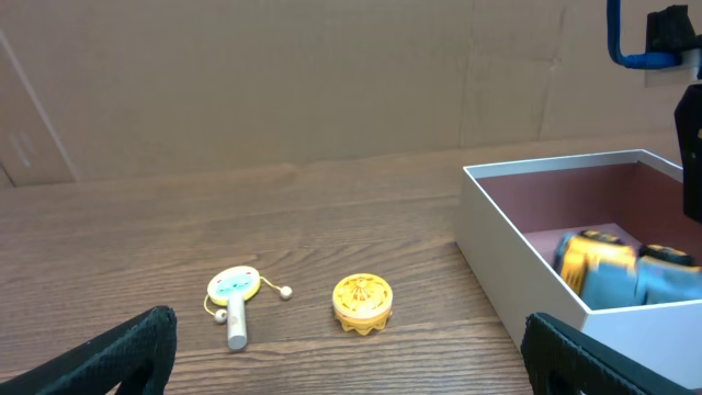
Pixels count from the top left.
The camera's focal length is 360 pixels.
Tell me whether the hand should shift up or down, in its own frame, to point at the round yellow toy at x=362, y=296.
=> Down.
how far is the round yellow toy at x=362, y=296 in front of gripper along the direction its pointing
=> Approximately 0.166m.
